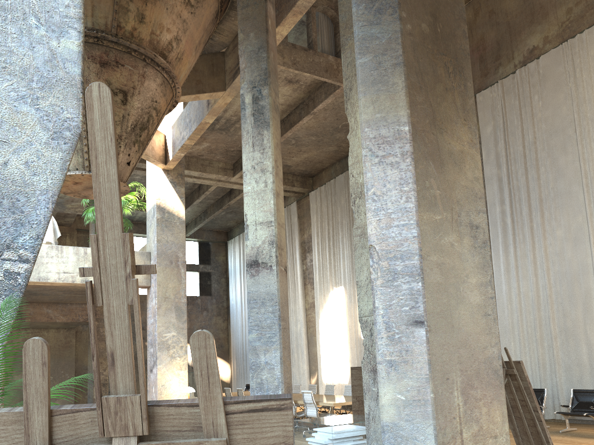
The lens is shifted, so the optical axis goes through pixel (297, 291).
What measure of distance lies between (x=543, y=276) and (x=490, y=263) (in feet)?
27.8

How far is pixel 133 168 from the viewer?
5.81 meters

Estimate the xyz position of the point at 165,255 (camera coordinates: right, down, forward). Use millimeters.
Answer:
(-2624, -711, 10182)

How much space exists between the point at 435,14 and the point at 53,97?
368 centimetres

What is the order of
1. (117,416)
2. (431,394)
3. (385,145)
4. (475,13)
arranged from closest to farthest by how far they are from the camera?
(117,416) < (431,394) < (385,145) < (475,13)

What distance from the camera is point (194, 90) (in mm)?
7676

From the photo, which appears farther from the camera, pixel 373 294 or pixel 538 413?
pixel 538 413

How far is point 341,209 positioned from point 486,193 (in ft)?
21.8

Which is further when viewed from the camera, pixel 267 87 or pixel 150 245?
pixel 150 245

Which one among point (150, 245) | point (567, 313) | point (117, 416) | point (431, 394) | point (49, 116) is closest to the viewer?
point (117, 416)

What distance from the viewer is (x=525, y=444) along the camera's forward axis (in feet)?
16.5

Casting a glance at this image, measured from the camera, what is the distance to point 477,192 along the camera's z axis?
4.71 m

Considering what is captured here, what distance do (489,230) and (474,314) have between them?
32.9 ft

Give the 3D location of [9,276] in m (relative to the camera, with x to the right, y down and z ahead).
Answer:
(-1.40, -0.07, 2.48)

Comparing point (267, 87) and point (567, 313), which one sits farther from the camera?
point (567, 313)

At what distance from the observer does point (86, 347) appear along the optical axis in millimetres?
24791

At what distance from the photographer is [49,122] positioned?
2678 millimetres

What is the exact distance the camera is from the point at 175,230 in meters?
10.4

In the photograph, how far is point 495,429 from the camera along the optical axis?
4.36 meters

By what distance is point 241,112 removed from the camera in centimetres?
507

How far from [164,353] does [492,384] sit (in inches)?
273

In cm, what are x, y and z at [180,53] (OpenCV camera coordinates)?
(-131, -269, 575)

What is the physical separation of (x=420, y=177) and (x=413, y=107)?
0.63 meters
